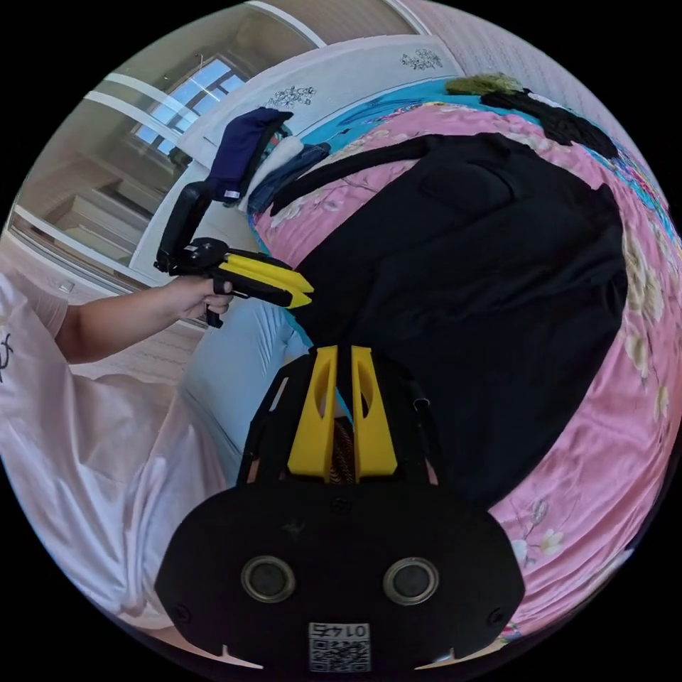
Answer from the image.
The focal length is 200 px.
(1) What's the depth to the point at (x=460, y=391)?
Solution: 16.6 cm
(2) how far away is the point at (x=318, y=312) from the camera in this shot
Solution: 29.6 cm
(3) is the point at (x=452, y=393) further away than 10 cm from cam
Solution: Yes
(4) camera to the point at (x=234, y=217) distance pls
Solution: 107.4 cm
